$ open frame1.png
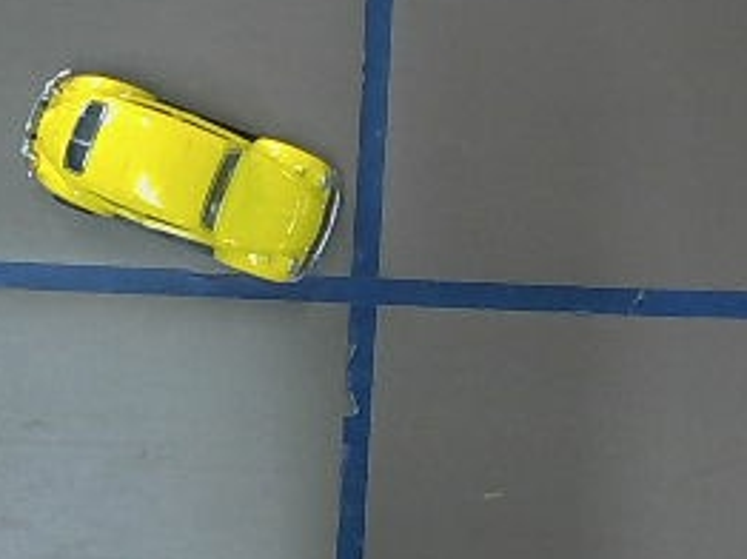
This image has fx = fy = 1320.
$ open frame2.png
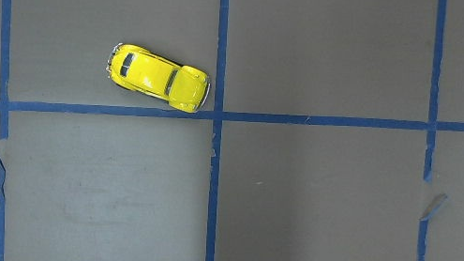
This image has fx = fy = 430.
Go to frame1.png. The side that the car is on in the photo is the left.
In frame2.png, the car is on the left.
